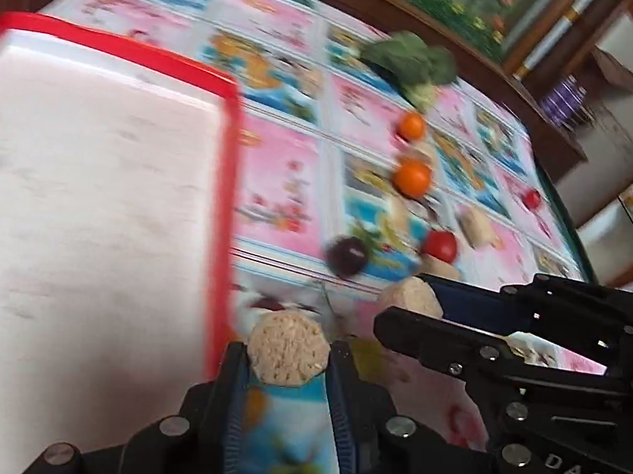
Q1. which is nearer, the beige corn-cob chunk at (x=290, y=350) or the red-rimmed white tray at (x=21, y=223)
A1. The beige corn-cob chunk

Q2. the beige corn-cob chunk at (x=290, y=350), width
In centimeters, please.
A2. 2.4 cm

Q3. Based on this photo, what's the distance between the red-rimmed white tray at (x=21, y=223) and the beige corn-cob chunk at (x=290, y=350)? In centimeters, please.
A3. 14.8 cm

